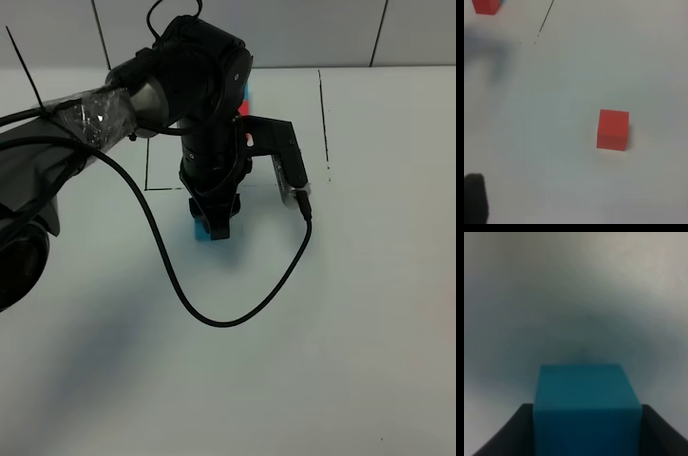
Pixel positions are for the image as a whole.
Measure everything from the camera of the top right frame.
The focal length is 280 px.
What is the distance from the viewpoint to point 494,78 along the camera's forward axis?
49.0 cm

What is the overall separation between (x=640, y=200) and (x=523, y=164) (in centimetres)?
15.8

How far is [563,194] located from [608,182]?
60 millimetres

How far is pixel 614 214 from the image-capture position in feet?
1.122

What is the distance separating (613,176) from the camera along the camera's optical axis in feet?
1.227

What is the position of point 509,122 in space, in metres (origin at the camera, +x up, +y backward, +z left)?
(-0.017, -0.430, 0.100)

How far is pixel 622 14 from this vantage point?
609 mm

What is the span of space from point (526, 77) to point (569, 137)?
5.84 inches

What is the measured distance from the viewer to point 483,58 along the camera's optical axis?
52.5 centimetres

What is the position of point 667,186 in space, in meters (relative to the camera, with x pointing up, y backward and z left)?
(-0.095, -0.364, -0.116)

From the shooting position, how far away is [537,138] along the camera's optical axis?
411mm

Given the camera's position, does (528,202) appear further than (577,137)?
No

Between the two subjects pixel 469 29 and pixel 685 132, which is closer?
pixel 685 132

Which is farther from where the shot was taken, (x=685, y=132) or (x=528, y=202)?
(x=685, y=132)

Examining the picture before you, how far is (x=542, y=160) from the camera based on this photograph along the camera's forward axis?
0.388 m

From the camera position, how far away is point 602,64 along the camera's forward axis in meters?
0.511

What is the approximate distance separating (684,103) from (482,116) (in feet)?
1.033
